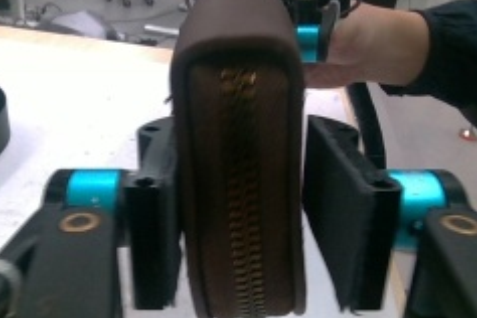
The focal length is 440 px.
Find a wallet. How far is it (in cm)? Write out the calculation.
Pixel: (242, 109)
Edge pixels: (175, 144), (300, 139)
Apparent span = √((300 − 175)² + (144 − 139)²) = 125 px
Real span ≈ 2.3 cm
Depth = focal length × real span ÷ apparent span = 440 × 2.3 ÷ 125 = 8.1 cm
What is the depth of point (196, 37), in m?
0.080
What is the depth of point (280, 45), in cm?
7.6
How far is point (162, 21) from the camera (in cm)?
302.8
